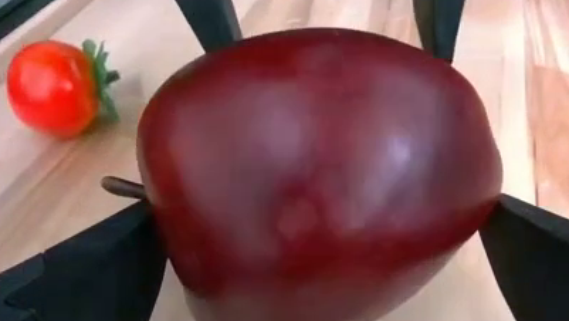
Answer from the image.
<question>How much is the distance from the surface at (547, 179) to the surface at (281, 263)?</question>
<answer>12.6 cm</answer>
<question>Depth reading at the surface at (467, 271)?</question>
<answer>13.8 cm</answer>
<question>In this picture, how far from the camera is the surface at (67, 254)?</question>
<answer>7.5 cm</answer>
<question>Give the depth of the surface at (203, 61) relative to the camera.</question>
<answer>9.6 cm</answer>
<question>What is the range offset of the surface at (547, 179) behind the surface at (424, 185)?</question>
<answer>8.0 cm</answer>
<question>Please compare the surface at (281, 263) and the surface at (48, 185) and say which is nearer to the camera.</question>
<answer>The surface at (281, 263)</answer>
<question>Straight-line distance, the surface at (467, 271) to the surface at (67, 254)?</question>
<answer>11.1 cm</answer>
